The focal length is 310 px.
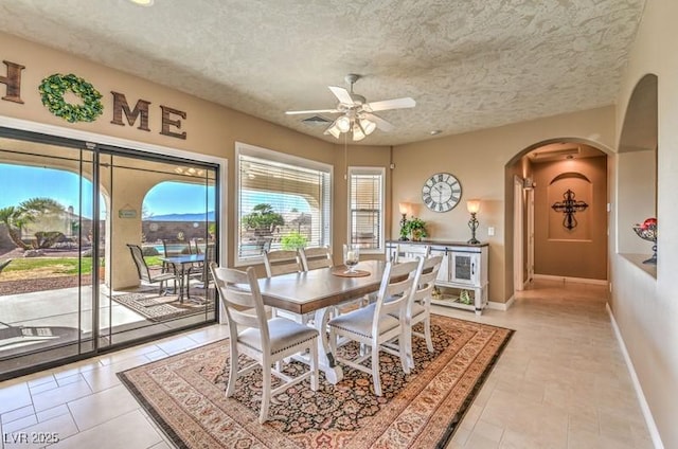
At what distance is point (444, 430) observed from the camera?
2014 millimetres

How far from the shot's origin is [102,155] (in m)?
3.16

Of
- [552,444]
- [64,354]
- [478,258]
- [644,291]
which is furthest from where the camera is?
[478,258]

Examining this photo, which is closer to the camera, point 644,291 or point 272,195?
point 644,291

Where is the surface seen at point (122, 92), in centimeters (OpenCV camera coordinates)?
(-220, -134, 318)

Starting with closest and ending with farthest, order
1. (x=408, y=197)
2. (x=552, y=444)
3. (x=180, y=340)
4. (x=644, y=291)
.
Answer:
(x=552, y=444) → (x=644, y=291) → (x=180, y=340) → (x=408, y=197)

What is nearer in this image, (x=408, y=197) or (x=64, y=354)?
(x=64, y=354)

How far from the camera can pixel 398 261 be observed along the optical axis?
4.18m

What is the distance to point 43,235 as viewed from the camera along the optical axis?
9.59 ft

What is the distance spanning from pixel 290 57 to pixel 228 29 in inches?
23.4

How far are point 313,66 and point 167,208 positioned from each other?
237cm

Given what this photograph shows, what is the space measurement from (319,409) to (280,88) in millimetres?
3199

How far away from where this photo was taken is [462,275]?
477 cm

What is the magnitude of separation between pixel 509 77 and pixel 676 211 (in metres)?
2.17

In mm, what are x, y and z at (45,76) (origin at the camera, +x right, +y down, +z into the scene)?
(-2561, -1287, 2723)

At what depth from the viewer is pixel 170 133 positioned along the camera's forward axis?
355 centimetres

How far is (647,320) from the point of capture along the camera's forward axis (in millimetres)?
2168

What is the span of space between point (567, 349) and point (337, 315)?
8.06 feet

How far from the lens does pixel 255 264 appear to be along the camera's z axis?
14.6 feet

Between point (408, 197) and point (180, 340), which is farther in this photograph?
point (408, 197)

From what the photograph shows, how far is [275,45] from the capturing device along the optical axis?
8.79 feet

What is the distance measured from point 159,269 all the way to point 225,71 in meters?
2.40

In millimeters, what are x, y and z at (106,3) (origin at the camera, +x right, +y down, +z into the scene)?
(-1626, -1544, 2186)
